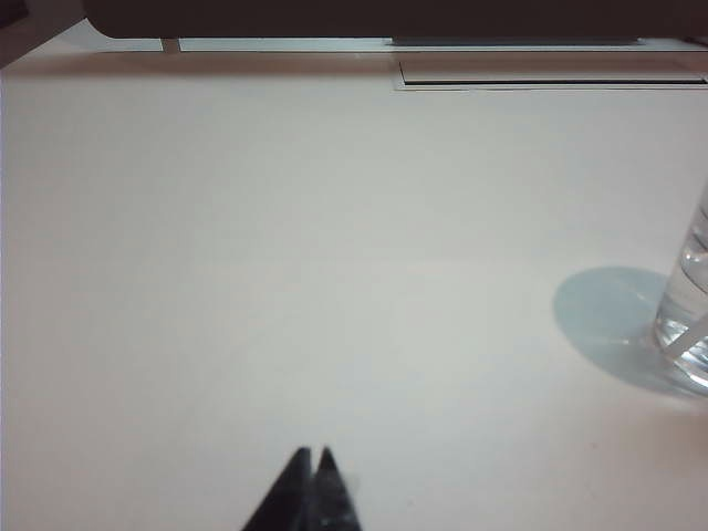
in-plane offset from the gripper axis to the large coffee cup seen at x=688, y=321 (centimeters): right 17.0; down 6.6
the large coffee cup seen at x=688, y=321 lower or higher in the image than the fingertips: higher
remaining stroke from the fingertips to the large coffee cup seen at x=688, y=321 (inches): 5.7
